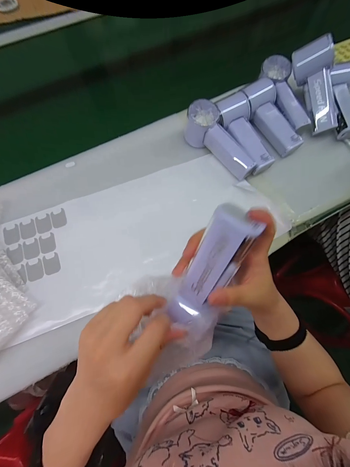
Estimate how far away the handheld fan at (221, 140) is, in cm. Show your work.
Edges: (191, 103), (243, 180)
True span: about 16.5 cm
Span in pixels = sqrt((243 - 191)^2 + (180 - 103)^2) = 93 px
Focal length: about 210 px
Distance = focal length * true span / span in pixels = 210 * 16.5 / 93 = 37.3 cm
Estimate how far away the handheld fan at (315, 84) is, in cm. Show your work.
Edges: (312, 41), (317, 135)
True span: about 17.5 cm
Span in pixels = sqrt((317 - 312)^2 + (135 - 41)^2) = 94 px
Distance = focal length * true span / span in pixels = 210 * 17.5 / 94 = 39.1 cm
